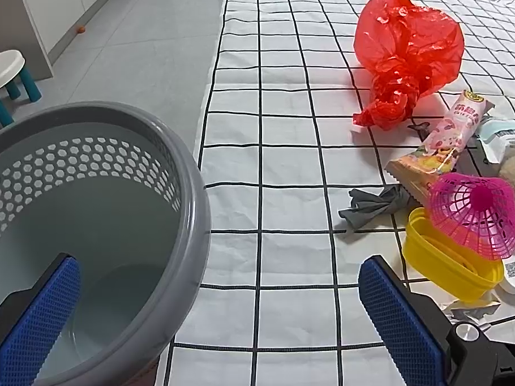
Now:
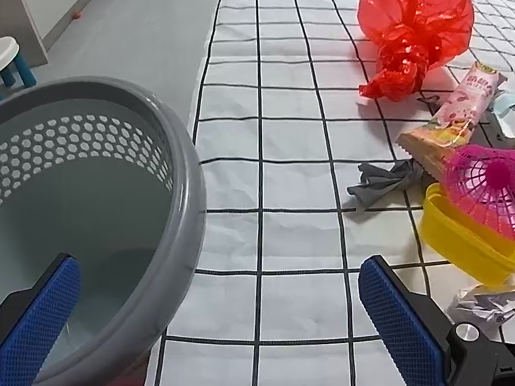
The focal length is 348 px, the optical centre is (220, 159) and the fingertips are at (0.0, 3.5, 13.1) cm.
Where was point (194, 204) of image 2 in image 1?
[200, 225]
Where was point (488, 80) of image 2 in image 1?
[475, 108]
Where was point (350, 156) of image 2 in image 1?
[343, 181]
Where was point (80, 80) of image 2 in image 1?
[91, 104]
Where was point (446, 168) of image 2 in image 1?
[430, 194]
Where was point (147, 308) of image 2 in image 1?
[158, 318]
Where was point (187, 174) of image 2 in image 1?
[193, 196]
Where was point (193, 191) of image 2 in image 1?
[199, 213]
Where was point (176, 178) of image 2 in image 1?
[183, 200]
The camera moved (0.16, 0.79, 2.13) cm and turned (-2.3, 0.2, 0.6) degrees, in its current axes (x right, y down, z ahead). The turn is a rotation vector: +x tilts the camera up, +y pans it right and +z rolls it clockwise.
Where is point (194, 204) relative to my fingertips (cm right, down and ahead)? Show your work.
Same point in image 1: (200, 225)
Lens distortion: small
Without the rotation = (200, 225) rotated by (2.3, -0.2, -0.6) degrees = (200, 211)
Shift in y = 211 - 204 = 7 px, too small to triangulate
Estimated depth: about 19.4 cm
Right of the camera = (x - centre x) * depth / focal length = (194 - 220) * 19.4 / 348 = -1.4 cm
Down from the camera = (y - centre y) * depth / focal length = (204 - 159) * 19.4 / 348 = 2.5 cm
Offset = (right, down, depth) - fingertips = (-1.4, 2.5, 19.4) - (0.0, 3.5, 13.1) = (-1.4, -1.0, 6.3) cm
Would the fingertips close on that exact spot? no
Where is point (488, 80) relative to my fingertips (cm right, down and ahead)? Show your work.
Same point in image 1: (475, 108)
Lens distortion: too large to triangulate
Estimated depth: about 20.0 cm
Right of the camera: about 20.3 cm
Down from the camera: about -6.0 cm
Offset = (right, down, depth) - fingertips = (20.3, -6.0, 20.0) - (0.0, 3.5, 13.1) = (20.3, -9.5, 6.9) cm
Would the fingertips close on that exact spot? no
